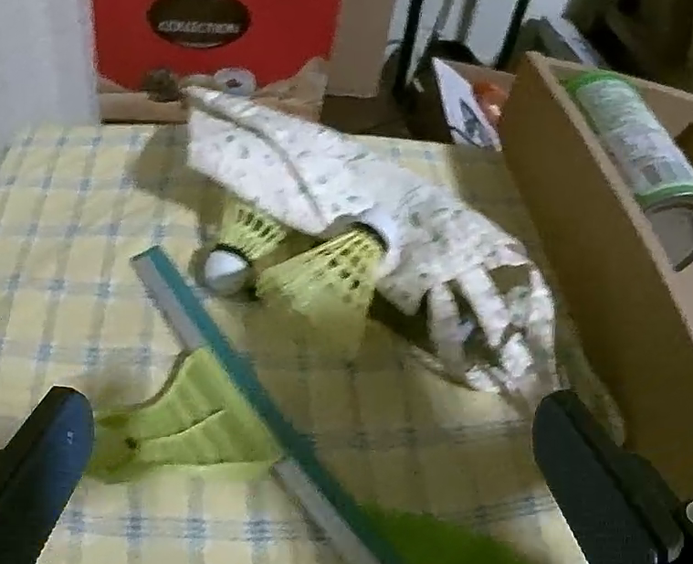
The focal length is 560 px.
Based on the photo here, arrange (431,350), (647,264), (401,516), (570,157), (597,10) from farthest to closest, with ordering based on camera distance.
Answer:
(597,10) → (570,157) → (431,350) → (647,264) → (401,516)

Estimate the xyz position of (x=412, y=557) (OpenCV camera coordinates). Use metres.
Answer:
(0.033, 0.131, 0.245)

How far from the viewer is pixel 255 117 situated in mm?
338

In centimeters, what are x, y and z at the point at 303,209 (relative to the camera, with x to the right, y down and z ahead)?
(-2.5, -4.2, 32.8)

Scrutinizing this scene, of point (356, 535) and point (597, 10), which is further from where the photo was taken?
point (597, 10)

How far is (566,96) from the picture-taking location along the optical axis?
0.376 m

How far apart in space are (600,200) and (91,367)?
0.316 m

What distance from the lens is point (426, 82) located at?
2.571 feet

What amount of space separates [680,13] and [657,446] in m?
0.942

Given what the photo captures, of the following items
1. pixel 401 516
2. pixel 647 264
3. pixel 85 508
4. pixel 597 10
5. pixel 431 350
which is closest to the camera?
pixel 85 508

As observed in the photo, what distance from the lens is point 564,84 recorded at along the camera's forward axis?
1.351 feet

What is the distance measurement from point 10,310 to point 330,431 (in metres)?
0.195

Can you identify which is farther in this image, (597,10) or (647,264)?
(597,10)

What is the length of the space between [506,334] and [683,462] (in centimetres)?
12.7

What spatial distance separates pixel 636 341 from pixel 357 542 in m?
0.188

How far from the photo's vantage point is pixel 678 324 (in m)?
0.257

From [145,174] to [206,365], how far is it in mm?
163

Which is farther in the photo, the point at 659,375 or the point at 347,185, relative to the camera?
the point at 347,185

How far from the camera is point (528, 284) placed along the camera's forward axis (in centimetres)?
31.3

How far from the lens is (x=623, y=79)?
39.9cm

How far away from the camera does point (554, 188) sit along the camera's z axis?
38.6cm

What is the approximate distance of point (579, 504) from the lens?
0.090m

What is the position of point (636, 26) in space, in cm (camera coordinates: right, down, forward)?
(57.8, -48.2, 91.7)
